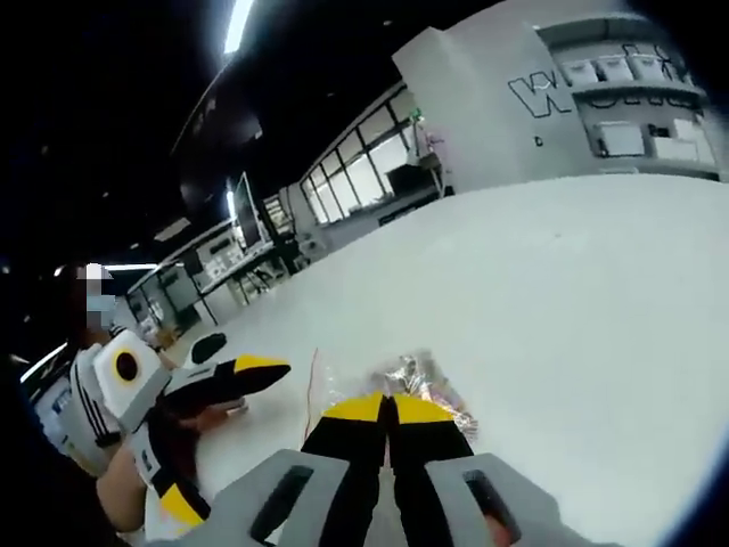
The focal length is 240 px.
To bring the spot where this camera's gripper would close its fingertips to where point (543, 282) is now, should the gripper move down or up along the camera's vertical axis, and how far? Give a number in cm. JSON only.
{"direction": "up", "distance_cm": 5.7}

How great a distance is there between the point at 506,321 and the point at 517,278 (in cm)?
7.6

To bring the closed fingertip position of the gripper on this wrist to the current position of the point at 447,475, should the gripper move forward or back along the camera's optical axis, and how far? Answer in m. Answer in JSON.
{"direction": "back", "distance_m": 0.079}

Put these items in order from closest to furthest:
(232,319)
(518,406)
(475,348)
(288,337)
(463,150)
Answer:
1. (518,406)
2. (475,348)
3. (288,337)
4. (232,319)
5. (463,150)

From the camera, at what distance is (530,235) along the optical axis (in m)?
0.318

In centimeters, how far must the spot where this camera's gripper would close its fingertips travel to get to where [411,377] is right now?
3.7

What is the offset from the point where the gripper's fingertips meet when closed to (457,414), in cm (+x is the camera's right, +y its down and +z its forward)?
(3.8, 2.4, -0.2)

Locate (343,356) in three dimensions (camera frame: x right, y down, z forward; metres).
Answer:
(-0.036, 0.076, 0.242)

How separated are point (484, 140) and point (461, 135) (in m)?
0.317

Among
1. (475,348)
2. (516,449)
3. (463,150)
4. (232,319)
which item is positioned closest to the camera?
(516,449)

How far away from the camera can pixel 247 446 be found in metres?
0.155

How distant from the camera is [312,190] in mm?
5506

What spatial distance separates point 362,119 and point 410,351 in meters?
5.000

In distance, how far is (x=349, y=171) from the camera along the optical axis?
16.117 feet

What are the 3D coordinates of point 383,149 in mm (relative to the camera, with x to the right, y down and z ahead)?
(113, -2579, 4106)

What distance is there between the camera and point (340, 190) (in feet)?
17.450

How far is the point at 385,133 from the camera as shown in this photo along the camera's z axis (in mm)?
3860

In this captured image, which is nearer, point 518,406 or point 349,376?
point 518,406

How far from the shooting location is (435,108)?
2.501 meters

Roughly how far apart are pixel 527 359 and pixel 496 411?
0.047 m

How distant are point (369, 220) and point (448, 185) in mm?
1237

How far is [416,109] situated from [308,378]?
426.9 centimetres

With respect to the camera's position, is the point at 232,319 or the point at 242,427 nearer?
the point at 242,427

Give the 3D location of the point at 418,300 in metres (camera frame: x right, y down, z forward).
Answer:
(0.050, 0.020, 0.287)

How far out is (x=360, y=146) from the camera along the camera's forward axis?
4366 mm

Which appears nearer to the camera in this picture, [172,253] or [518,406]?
[518,406]

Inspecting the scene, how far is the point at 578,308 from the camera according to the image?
14.9 centimetres
